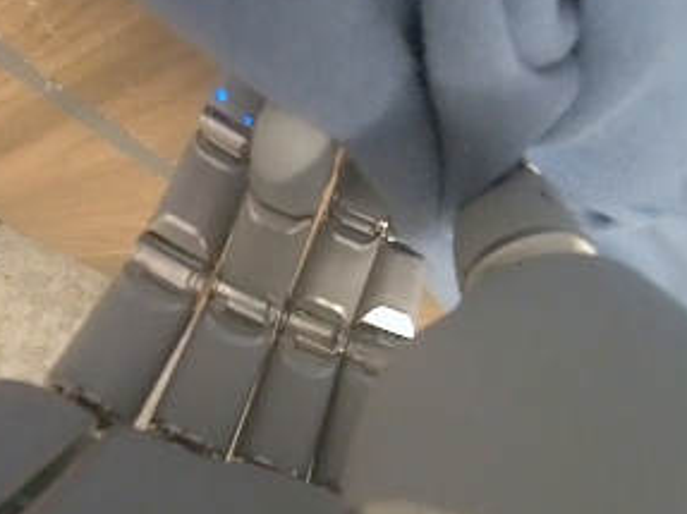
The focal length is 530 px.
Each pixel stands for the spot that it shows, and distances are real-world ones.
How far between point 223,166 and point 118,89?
0.13 meters

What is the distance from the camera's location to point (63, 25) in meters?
0.19

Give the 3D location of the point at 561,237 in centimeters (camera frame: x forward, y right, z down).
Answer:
(9.4, 3.6, -0.2)

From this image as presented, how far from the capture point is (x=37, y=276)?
1.358ft

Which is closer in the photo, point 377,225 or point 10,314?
point 377,225

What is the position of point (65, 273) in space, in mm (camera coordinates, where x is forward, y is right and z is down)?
(433, -235, 13)

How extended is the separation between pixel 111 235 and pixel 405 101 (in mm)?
315

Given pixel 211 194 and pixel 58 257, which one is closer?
pixel 211 194

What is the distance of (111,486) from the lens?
0.196 ft

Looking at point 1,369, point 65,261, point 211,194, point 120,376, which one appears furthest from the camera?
point 65,261

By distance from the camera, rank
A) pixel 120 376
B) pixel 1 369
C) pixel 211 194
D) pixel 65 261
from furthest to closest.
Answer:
pixel 65 261 → pixel 1 369 → pixel 211 194 → pixel 120 376

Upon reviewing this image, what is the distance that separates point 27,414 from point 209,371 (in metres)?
0.04

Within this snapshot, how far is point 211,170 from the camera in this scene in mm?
113

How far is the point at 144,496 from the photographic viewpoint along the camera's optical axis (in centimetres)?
6.0

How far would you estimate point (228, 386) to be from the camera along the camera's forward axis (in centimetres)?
10.0

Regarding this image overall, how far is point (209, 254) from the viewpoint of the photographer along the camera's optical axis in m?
0.11

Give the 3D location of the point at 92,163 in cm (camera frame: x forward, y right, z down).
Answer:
(27.6, -13.1, -4.4)

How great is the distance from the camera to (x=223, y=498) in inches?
2.49

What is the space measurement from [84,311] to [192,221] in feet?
1.29

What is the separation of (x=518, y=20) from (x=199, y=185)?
2.51 inches

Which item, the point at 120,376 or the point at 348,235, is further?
the point at 348,235

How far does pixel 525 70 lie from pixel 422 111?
0.059 ft

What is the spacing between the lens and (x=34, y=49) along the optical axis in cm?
20.2
